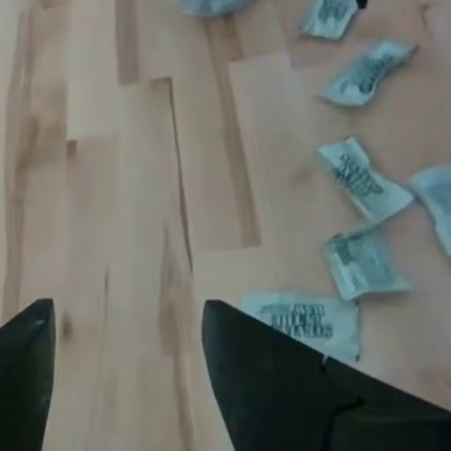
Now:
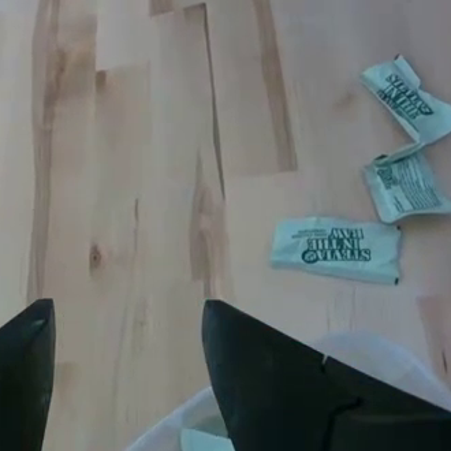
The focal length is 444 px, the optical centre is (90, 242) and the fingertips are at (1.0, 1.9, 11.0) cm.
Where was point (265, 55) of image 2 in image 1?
[228, 130]
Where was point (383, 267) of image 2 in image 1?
[344, 343]
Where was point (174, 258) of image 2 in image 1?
[143, 333]
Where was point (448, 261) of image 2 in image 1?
[404, 338]
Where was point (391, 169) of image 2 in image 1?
[347, 246]
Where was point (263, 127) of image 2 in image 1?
[226, 201]
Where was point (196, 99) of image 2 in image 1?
[163, 170]
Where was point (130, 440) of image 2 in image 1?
out of view
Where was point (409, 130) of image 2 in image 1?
[362, 208]
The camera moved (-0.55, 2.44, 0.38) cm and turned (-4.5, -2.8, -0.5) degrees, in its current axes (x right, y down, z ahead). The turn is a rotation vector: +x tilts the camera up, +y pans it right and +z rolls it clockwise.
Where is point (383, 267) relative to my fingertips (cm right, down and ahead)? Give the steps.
Same point in image 1: (344, 343)
Lens distortion: small
With the camera's turn undone = (344, 343) rotated by (4.5, 2.8, 0.5) degrees = (369, 312)
Shift in y = 312 - 267 = 45 px
Pixels from centre = 312 - 242 = 70 px
Depth = (focal length · move down - pixels from centre · move ahead) / shift = (444 · 2.44 - 70 · 0.38) / 45 = (1083.36 - 26.6) / 45 = 1056.76 / 45 = 23.5 cm
Right of the camera ≈ 15.7 cm
Down from the camera ≈ 1.3 cm
From the fingertips = (right, down, depth) - fingertips = (15.7, 1.3, 23.5) - (1.0, 1.9, 11.0) = (14.7, -0.6, 12.5) cm
Between the fingers? no
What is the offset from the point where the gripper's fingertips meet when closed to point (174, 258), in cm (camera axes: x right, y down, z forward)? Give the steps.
Same point in image 1: (143, 333)
Lens distortion: small
With the camera's turn undone = (143, 333) rotated by (4.5, 2.8, 0.5) degrees = (164, 298)
Shift in y = 298 - 258 = 40 px
Pixels from centre = 298 - 242 = 56 px
Depth = (focal length · move down - pixels from centre · move ahead) / shift = (444 · 2.44 - 56 · 0.38) / 40 = (1083.36 - 21.28) / 40 = 1062.08 / 40 = 26.6 cm
Right of the camera = (x - centre x) · depth / focal length = (174 - 90) · 26.6 / 444 = 5.0 cm
Down from the camera = (y - centre y) · depth / focal length = (258 - 242) · 26.6 / 444 = 1.0 cm
From the fingertips = (right, down, depth) - fingertips = (5.0, 1.0, 26.6) - (1.0, 1.9, 11.0) = (4.0, -0.9, 15.6) cm
Between the fingers? no
